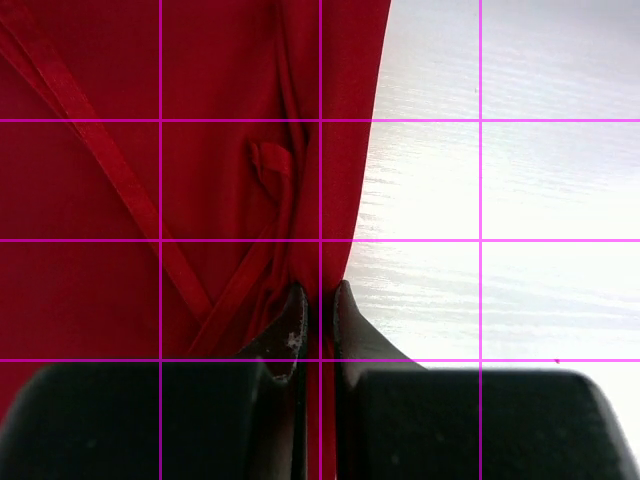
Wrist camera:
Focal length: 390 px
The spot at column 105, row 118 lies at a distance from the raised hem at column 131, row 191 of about 30 millimeters.
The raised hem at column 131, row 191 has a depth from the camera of 149 millimeters.
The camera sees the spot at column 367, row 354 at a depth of 83 millimeters.
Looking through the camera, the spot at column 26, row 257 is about 146 millimeters away.
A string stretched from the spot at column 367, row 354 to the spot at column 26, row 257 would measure 138 millimeters.
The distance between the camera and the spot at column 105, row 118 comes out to 149 millimeters.
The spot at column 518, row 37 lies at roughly 170 millimeters from the camera.
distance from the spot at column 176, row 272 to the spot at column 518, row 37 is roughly 175 millimeters
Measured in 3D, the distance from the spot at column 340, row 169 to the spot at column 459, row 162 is 56 millimeters.
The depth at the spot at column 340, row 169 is 146 millimeters.
